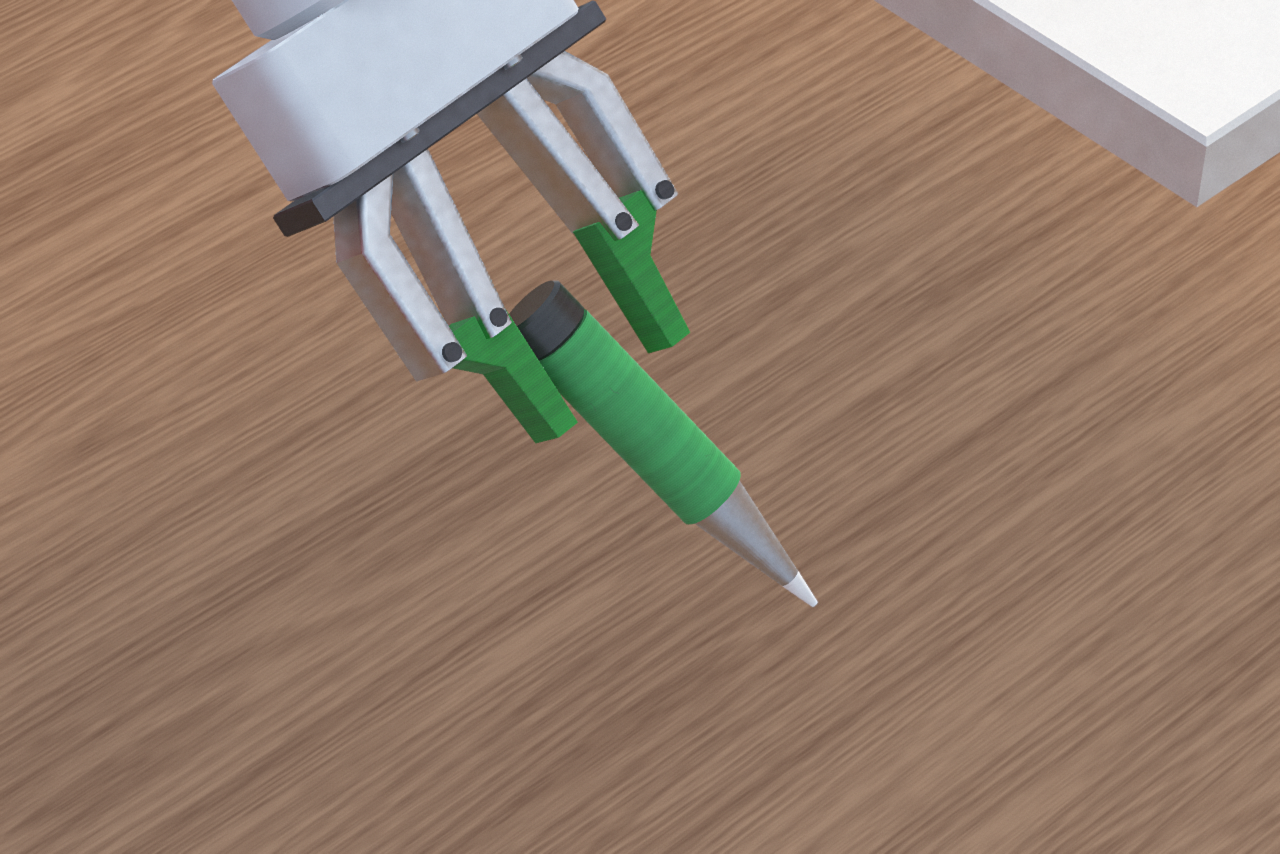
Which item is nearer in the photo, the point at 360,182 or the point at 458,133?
the point at 360,182

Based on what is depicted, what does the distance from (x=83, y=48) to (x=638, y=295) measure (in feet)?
5.392

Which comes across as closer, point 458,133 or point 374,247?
point 374,247

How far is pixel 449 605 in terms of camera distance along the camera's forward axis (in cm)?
199.6

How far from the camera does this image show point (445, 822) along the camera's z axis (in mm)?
1879

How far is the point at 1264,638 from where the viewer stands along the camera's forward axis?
1.980 metres

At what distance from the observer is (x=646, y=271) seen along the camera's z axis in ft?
2.616

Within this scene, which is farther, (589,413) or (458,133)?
(458,133)

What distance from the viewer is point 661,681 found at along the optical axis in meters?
1.954

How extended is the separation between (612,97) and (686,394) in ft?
4.366

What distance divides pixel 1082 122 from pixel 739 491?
37.4 centimetres

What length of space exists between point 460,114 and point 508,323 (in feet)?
0.162

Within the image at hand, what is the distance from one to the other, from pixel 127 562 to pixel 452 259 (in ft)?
4.220

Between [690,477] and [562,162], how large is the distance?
0.080 metres

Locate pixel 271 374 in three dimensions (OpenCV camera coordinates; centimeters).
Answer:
(-23.5, -3.4, 213.7)

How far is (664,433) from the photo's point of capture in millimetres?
790

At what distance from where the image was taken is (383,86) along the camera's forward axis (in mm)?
755

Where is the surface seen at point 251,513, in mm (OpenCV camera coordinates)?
(-238, 53, 2049)

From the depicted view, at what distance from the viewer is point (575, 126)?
80.4 centimetres

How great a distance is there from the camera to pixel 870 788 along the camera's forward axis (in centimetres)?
189.7

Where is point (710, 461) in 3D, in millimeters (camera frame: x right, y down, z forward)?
(17, 8, 796)
